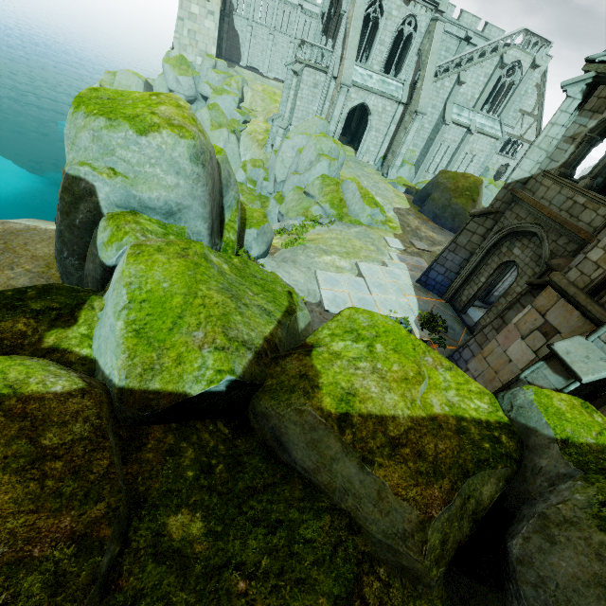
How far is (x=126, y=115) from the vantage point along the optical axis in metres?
4.96

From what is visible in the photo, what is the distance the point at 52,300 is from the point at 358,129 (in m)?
39.4

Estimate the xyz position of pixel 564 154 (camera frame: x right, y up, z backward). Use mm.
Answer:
(7979, 4516, -9234)

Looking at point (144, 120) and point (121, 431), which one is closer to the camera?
point (121, 431)

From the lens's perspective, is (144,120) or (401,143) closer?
(144,120)

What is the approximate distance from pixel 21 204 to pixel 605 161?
34.6 metres

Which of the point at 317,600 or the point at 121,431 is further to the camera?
the point at 121,431

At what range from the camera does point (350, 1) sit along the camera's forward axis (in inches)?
934

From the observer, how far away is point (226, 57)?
173 ft

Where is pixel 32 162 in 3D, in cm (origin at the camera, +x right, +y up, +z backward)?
(-3156, 1642, -3538)

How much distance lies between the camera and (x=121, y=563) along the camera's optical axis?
207cm

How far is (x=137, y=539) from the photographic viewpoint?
2172 millimetres

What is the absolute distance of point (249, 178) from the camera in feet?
101

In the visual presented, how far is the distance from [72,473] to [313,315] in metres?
8.42

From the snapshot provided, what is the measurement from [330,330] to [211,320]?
157cm

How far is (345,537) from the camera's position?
2654 millimetres

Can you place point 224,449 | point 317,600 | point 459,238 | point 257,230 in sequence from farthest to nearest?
point 459,238
point 257,230
point 224,449
point 317,600

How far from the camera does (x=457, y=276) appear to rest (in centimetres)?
1264

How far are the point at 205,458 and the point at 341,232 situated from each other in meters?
14.9

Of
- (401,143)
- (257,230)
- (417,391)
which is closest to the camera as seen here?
(417,391)

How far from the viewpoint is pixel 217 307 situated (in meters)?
3.33

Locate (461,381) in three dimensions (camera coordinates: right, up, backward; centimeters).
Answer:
(195, -96, -373)

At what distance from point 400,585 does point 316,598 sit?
33.0 inches
